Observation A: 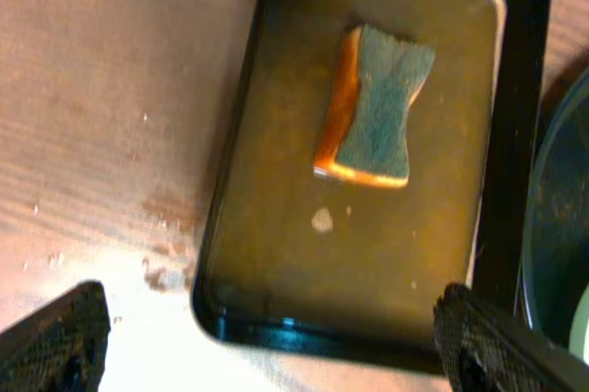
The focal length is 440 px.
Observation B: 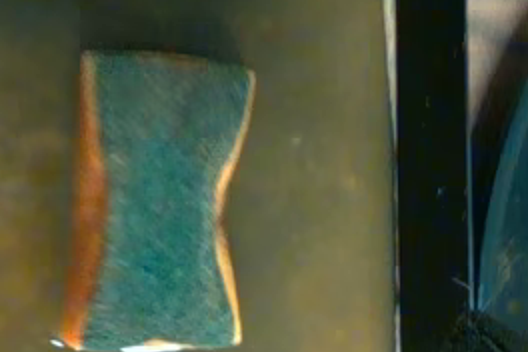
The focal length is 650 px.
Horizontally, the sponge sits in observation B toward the left.
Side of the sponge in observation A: right.
